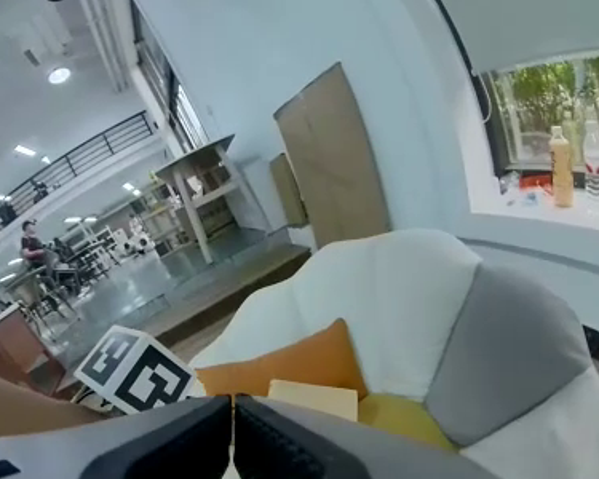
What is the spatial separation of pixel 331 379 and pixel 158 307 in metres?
1.354

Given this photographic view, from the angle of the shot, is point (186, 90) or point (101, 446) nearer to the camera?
point (101, 446)

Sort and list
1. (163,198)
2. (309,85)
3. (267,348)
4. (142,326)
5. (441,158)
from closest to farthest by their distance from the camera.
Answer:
(267,348) < (441,158) < (309,85) < (142,326) < (163,198)

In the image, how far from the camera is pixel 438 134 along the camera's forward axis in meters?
0.732

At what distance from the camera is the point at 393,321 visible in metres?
0.516

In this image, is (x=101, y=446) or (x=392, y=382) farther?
(x=392, y=382)

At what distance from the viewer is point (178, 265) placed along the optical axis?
6.450 ft

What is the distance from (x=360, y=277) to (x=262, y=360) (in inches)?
11.99

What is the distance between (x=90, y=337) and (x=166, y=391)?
171.6cm

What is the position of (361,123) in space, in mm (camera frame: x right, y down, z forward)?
(256, -456, 955)

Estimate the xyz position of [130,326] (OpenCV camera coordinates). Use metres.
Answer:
(-1.133, 0.577, 1.294)

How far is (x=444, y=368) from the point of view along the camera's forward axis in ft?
1.376

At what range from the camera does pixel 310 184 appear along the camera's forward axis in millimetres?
1419

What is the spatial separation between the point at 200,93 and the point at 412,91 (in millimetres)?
2108

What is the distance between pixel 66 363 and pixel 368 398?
190.5cm

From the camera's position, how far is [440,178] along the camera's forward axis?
79.6cm

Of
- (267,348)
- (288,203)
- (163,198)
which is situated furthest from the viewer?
(163,198)

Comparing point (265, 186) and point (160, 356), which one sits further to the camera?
point (265, 186)

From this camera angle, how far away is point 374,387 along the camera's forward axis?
1.635ft

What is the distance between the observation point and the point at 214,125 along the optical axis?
7.221ft

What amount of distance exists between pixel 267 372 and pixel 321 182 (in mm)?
1056

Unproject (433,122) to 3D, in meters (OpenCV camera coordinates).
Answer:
(0.425, -0.366, 0.724)

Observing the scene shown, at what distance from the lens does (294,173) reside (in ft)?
4.917
